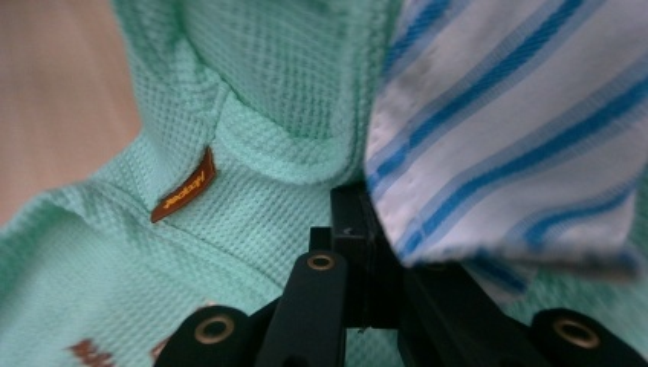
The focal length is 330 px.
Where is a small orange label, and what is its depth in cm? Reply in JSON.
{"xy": [191, 187], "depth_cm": 12.5}
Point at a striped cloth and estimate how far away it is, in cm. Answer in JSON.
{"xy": [505, 161], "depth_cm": 6.3}
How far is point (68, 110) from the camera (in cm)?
15.3
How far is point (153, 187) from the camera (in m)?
0.130
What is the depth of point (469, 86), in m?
0.061
